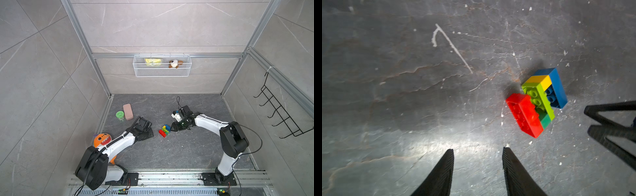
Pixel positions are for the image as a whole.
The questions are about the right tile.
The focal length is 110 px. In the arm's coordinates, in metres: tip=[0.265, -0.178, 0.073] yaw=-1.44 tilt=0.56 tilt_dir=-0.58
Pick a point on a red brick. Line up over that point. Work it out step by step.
Red brick: pixel (524, 113)
Where the gripper would land: (461, 130)
Offset right in the image: about 0.082 m
Offset up in the image: about 0.023 m
Image right, in the arm's axes = (cos(yaw), sin(yaw)) = (cos(-1.44), sin(-1.44)) = (0.130, -0.991)
Image up, in the arm's axes = (-sin(yaw), cos(yaw)) = (0.991, 0.130)
Move = offset right * image right + offset up * image up = 0.082 * (0.130, -0.991) + 0.023 * (0.991, 0.130) = (0.033, -0.078) m
New position = tip + move = (0.265, -0.178) + (0.033, -0.078) = (0.298, -0.256) m
Length of the move = sqrt(0.033^2 + (-0.078)^2) = 0.085 m
Lined up before moving (within 0.02 m)? 0.085 >= 0.02, so no
